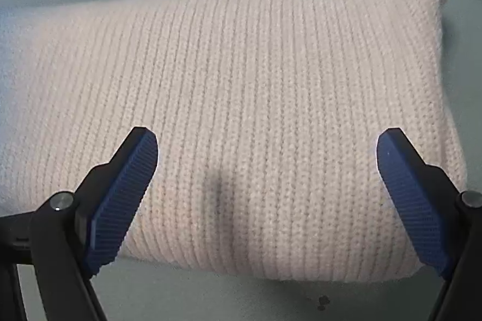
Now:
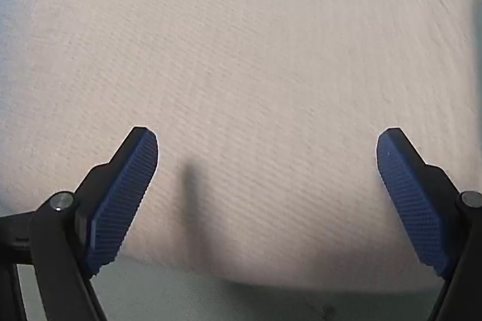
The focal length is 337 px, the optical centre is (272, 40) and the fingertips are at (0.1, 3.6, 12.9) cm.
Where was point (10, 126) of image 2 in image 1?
[24, 149]
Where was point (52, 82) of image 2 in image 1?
[57, 108]
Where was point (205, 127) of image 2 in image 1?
[189, 140]
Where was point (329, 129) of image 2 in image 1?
[299, 133]
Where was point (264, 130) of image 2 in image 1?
[239, 139]
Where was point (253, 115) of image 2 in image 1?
[228, 125]
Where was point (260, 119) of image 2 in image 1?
[234, 129]
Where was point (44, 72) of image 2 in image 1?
[49, 99]
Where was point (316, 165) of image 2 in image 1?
[288, 168]
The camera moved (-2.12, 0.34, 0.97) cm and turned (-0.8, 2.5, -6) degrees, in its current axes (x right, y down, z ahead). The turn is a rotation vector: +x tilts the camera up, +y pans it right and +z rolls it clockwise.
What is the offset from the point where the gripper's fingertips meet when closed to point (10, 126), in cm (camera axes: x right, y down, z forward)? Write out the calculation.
Match in image 1: (24, 149)
Lens distortion: too large to triangulate
Depth: about 15.3 cm
Right of the camera: about -15.9 cm
Down from the camera: about 5.2 cm
From the fingertips = (right, down, depth) - fingertips = (-15.9, 5.2, 15.3) - (0.1, 3.6, 12.9) = (-16.0, 1.6, 2.4) cm
Would closing now pinch that exact spot? no
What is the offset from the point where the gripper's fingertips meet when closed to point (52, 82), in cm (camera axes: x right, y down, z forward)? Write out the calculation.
Match in image 1: (57, 108)
Lens distortion: too large to triangulate
Depth: about 16.6 cm
Right of the camera: about -13.0 cm
Down from the camera: about 2.5 cm
From the fingertips = (right, down, depth) - fingertips = (-13.0, 2.5, 16.6) - (0.1, 3.6, 12.9) = (-13.1, -1.1, 3.7) cm
Would closing now pinch that exact spot? no
